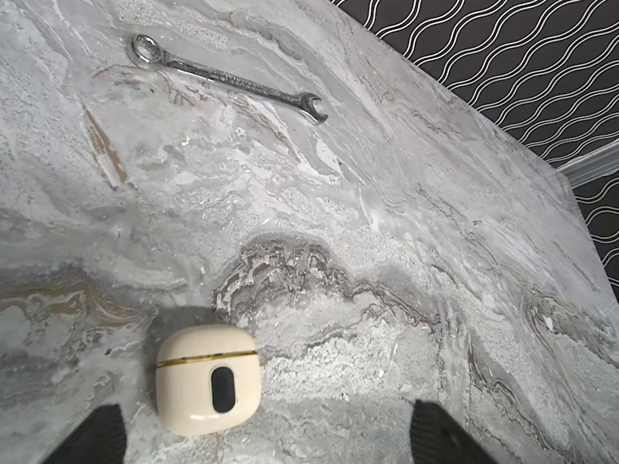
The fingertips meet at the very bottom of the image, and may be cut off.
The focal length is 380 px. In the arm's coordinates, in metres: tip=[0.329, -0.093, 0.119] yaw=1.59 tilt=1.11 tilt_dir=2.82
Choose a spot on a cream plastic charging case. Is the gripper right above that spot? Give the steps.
Cream plastic charging case: at (206, 367)
Spot straight below the gripper: (131, 441)
Error right in the image ≈ 0.024 m
Error up in the image ≈ 0.028 m
Image right, in the arm's axes = (cos(yaw), sin(yaw)) = (cos(1.59), sin(1.59)) = (-0.019, 1.000)
Image up, in the arm's axes = (-sin(yaw), cos(yaw)) = (-1.000, -0.019)
Move = error right × image right + error up × image up = 0.024 × (-0.019, 1.000) + 0.028 × (-1.000, -0.019) = (-0.028, 0.023) m
Goal = tip + move = (0.329, -0.093) + (-0.028, 0.023) = (0.301, -0.070) m
Distance to move = √((-0.028)² + 0.023²) = 0.036 m
Lined up (within 0.02 m)? 0.036 ≥ 0.02, so no
